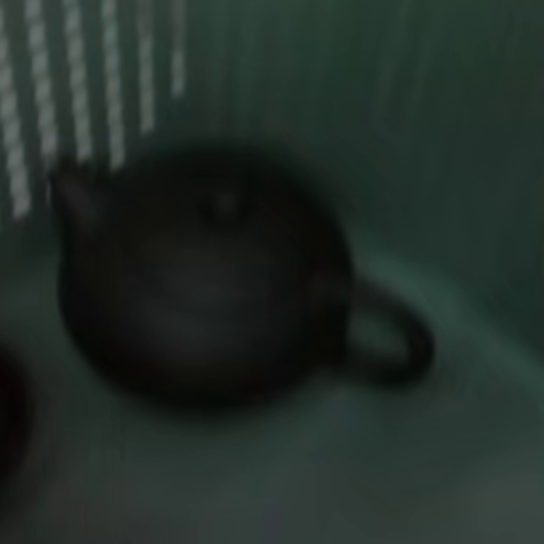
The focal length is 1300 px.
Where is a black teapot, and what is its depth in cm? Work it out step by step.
Location: (211, 274)
Edges: (61, 296), (352, 262)
Size in pixels = sqrt((352 - 61)^2 + (296 - 262)^2) = 293 px
Physical size ≈ 8.0 cm
Distance from the camera = focal length * physical size / size in pixels = 1300 * 8.0 / 293 = 35.5 cm
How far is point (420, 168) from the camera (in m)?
0.385
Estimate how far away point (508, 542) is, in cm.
36.1
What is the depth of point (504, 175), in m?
0.363
